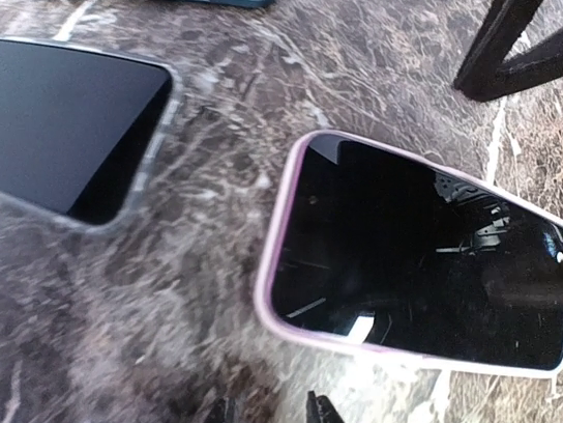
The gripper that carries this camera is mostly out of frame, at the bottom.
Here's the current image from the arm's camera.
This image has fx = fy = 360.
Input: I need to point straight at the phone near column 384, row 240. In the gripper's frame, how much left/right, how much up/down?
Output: Right by 1.5in / up by 1.3in.
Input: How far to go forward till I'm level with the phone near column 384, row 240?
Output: 1.7in.
